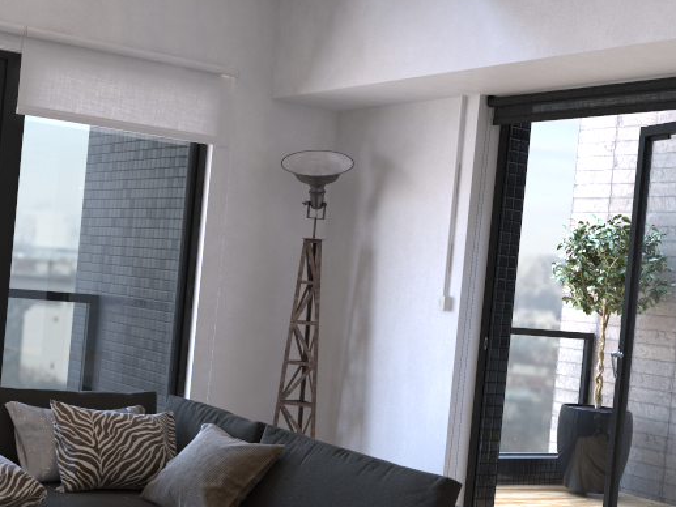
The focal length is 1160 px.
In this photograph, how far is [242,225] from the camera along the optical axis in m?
5.42

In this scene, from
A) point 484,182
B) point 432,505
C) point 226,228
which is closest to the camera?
point 432,505

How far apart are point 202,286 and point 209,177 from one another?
51cm

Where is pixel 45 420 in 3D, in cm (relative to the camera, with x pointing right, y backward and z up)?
(-108, -419, -62)

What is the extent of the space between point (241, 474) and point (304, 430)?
161 centimetres

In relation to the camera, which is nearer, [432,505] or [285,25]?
[432,505]

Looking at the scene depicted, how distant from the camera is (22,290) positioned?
488cm

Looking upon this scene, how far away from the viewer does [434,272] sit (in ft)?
16.6

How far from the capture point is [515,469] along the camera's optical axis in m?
7.95

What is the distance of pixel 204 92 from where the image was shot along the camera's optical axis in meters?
5.27

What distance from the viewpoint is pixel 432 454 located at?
496 centimetres

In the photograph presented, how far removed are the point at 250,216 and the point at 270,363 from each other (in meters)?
0.72

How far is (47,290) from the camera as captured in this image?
4.94 metres

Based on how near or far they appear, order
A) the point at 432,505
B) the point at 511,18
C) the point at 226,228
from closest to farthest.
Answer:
the point at 432,505 < the point at 511,18 < the point at 226,228

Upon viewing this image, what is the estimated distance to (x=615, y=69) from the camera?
4222 millimetres

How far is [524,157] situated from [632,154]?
3499 mm

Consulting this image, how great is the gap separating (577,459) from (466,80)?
3817 millimetres

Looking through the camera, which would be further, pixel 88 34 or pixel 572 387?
pixel 572 387

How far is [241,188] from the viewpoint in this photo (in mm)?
5414

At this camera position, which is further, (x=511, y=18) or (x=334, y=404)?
(x=334, y=404)

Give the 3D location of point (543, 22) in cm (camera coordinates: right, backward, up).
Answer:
(70, -413, 80)

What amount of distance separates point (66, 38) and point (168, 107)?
57 centimetres

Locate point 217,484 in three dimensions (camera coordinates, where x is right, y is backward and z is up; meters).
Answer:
(-0.40, -3.80, -0.76)
